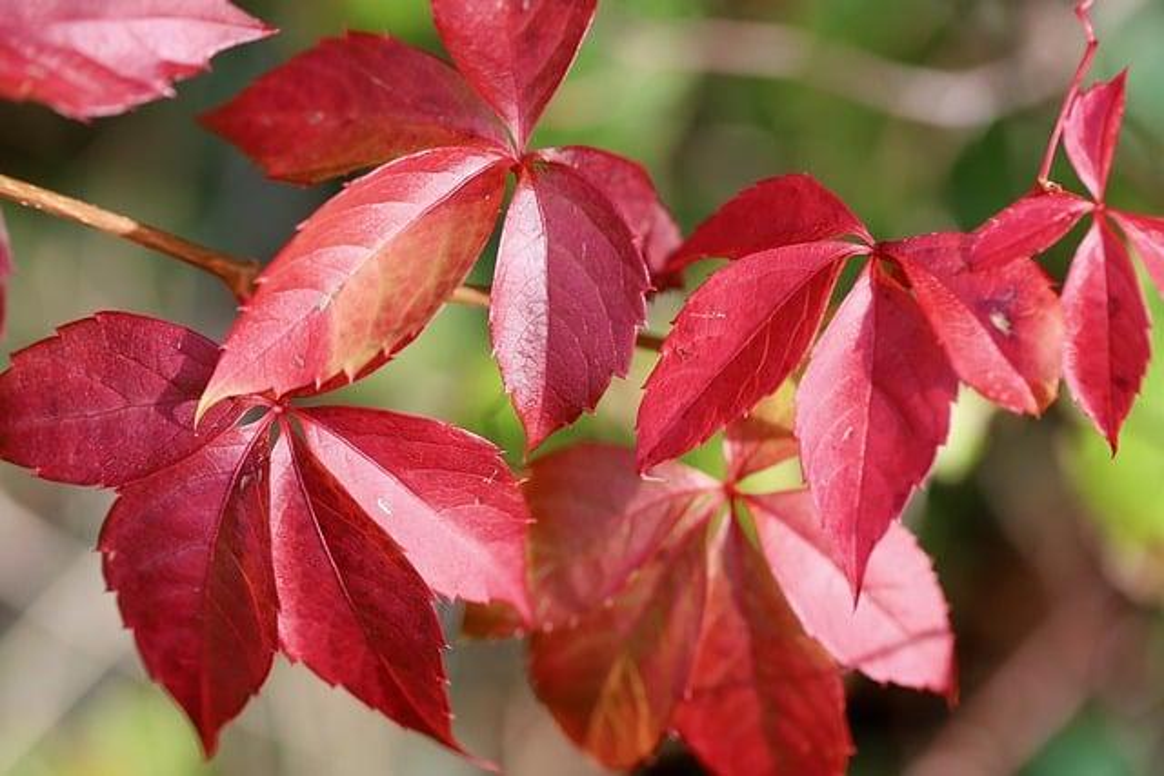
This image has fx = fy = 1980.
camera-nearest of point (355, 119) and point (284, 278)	Point (284, 278)
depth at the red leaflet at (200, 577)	40 cm
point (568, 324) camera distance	40 cm
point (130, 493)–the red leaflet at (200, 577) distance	2 cm
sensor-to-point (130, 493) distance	40 cm
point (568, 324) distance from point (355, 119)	7 cm
